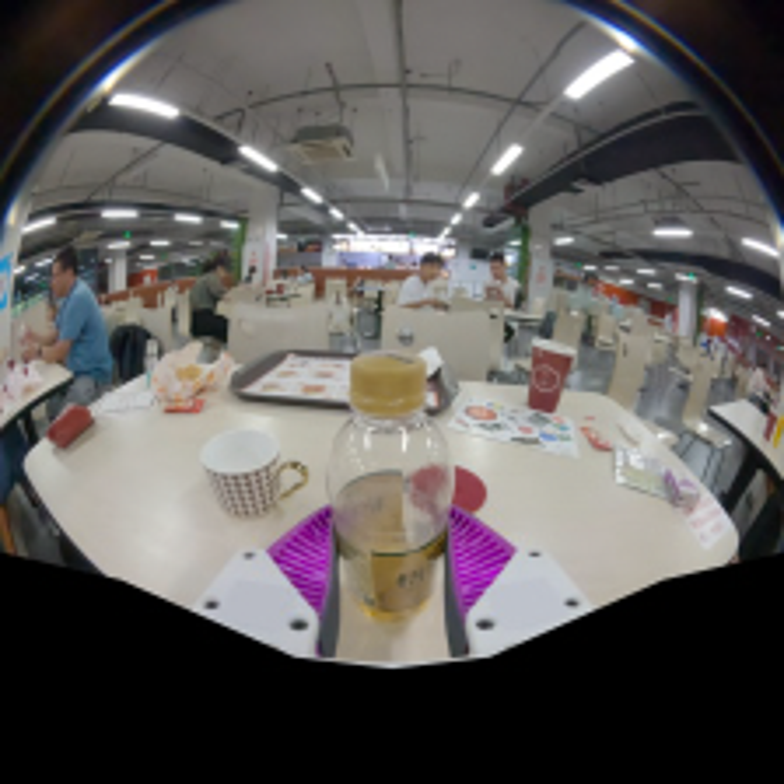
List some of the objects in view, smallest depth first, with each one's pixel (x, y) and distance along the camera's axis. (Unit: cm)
white patterned mug: [243, 467], 28.5 cm
red round coaster: [467, 491], 31.9 cm
crumpled food wrapper: [176, 376], 48.1 cm
red paper cup: [551, 362], 49.3 cm
printed paper sheet: [481, 418], 49.5 cm
brown serving tray: [442, 383], 58.0 cm
beige chair: [257, 330], 89.8 cm
beige chair: [463, 341], 91.4 cm
beige chair: [155, 320], 104.3 cm
beige chair: [631, 358], 120.9 cm
beige chair: [568, 330], 180.1 cm
beige chair: [607, 327], 396.8 cm

